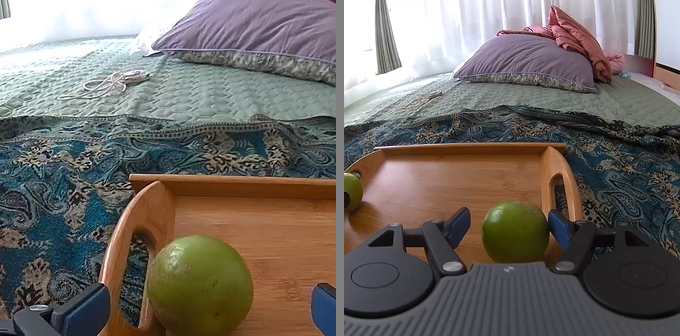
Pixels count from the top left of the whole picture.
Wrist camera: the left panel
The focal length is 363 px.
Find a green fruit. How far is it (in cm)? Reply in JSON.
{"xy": [199, 288], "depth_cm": 17.2}
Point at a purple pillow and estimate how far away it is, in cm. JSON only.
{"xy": [288, 24], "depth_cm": 80.9}
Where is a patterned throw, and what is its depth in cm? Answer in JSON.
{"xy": [31, 204], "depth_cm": 30.2}
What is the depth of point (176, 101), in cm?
61.1
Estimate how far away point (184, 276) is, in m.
0.173
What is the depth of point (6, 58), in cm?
113.4
